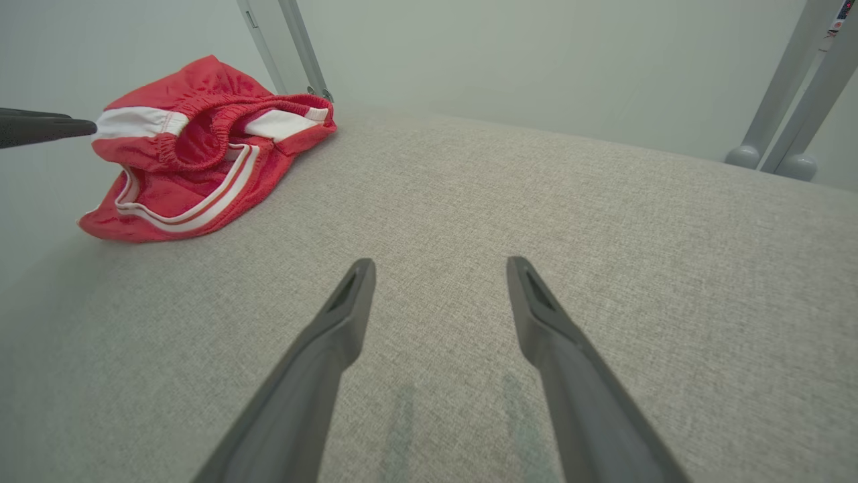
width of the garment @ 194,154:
0.226 metres
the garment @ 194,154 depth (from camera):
0.294 metres
